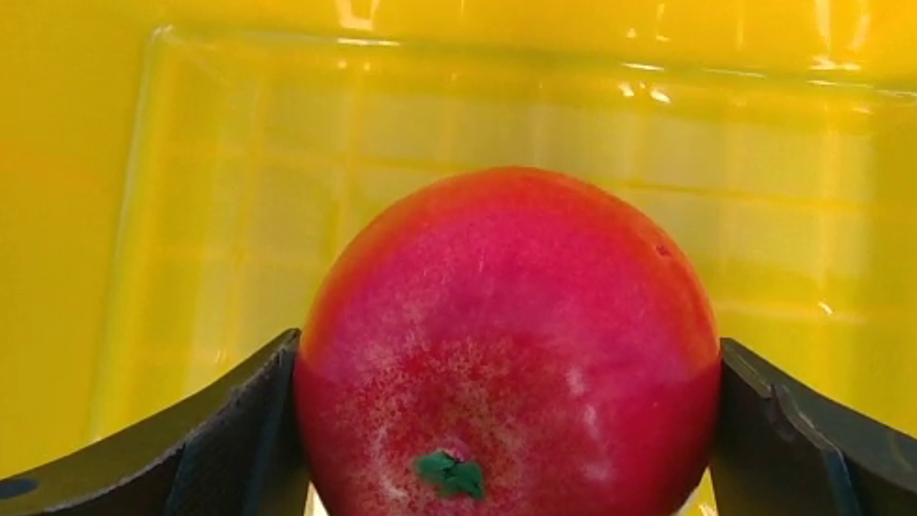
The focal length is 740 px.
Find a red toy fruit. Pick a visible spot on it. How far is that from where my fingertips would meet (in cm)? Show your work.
Where the fingertips would meet: at (513, 355), depth ≈ 14.9 cm
Red toy fruit: at (511, 359), depth ≈ 9.9 cm
Forward = object depth - fingertip depth = 9.9 - 14.9 = -5.0 cm
Right of the fingertips ≈ 0.1 cm
Down from the fingertips ≈ -0.5 cm
Straight-line distance = √(forward² + right² + down²) = √((-5.0)² + 0.1² + (-0.5)²) = 5.0 cm
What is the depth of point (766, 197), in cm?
18.7
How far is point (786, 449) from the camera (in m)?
0.089
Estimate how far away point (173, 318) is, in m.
0.187
